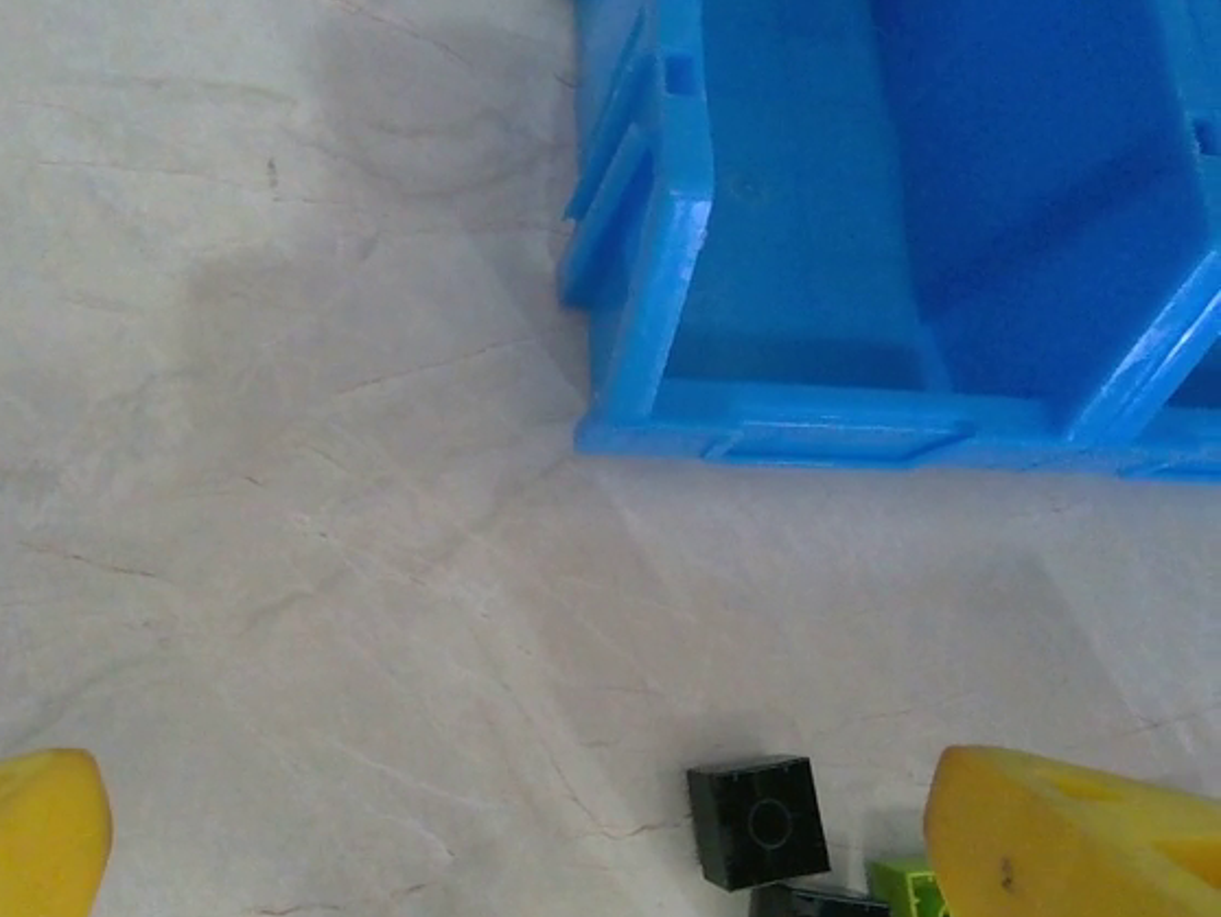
Q1. If you stood in front of the camera looking at it, would the blue tray located at [898, 204] be on your left? Answer in JSON.
A1. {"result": "yes"}

Q2. Would the blue tray located at [898, 204] be right of centre in a horizontally flipped copy of this image? Answer in JSON.
A2. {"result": "no"}

